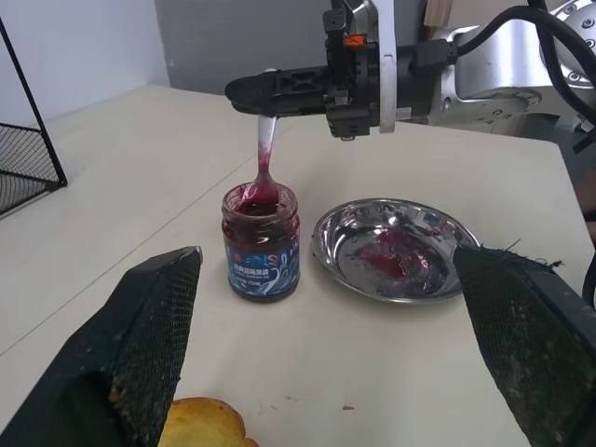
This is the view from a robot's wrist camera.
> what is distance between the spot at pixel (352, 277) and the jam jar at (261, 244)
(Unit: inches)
approximately 3.5 in
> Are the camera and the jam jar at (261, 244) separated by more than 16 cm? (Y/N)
Y
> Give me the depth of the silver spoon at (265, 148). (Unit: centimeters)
approximately 26.2 cm
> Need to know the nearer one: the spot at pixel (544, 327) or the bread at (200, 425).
the spot at pixel (544, 327)
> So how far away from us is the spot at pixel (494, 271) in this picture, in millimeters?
approximately 81 mm
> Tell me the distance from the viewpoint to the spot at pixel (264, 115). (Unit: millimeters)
approximately 257 mm
